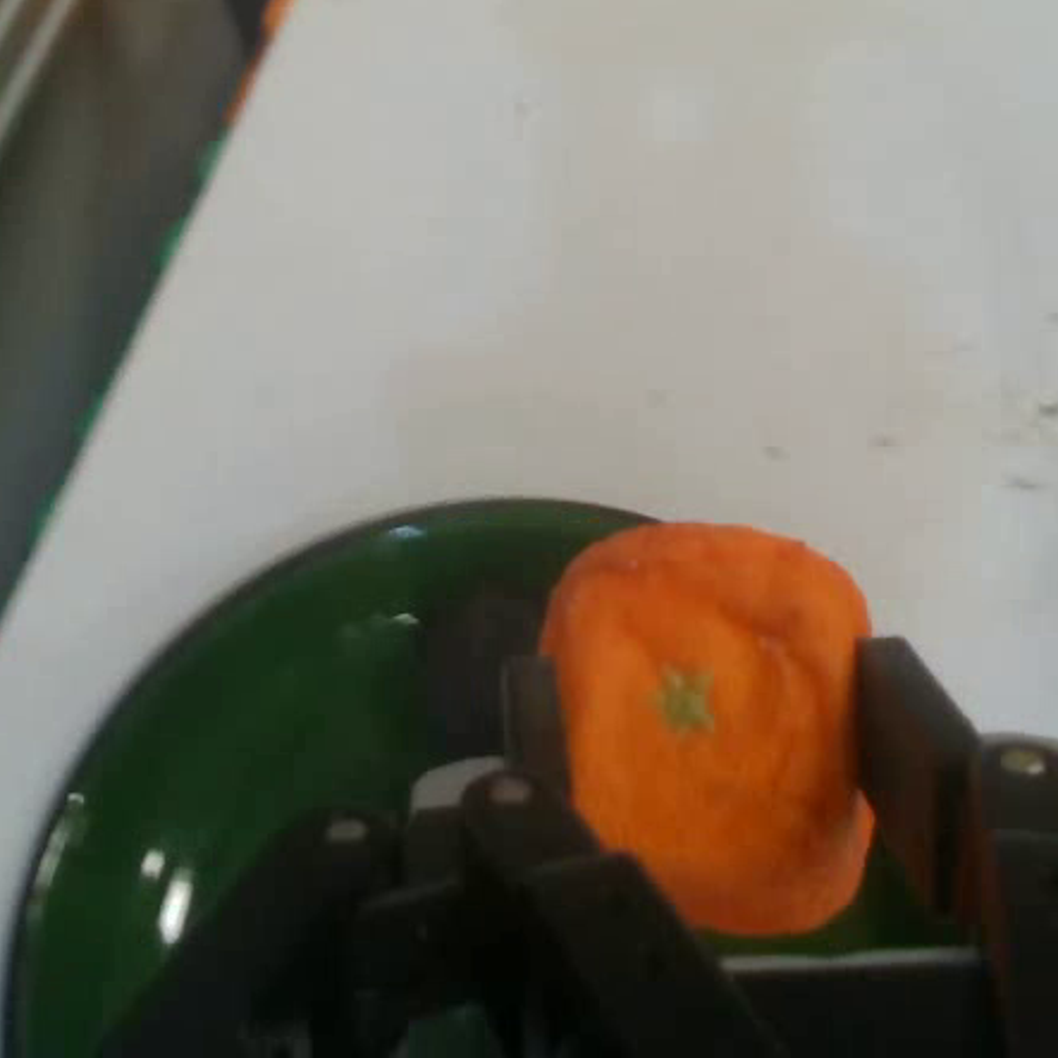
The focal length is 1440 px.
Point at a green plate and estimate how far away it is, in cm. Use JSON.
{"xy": [280, 710], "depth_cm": 37.3}
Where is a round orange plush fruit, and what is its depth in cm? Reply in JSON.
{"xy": [698, 641], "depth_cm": 18.3}
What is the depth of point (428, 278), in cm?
43.2
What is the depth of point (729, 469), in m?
0.396
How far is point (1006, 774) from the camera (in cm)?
13.6
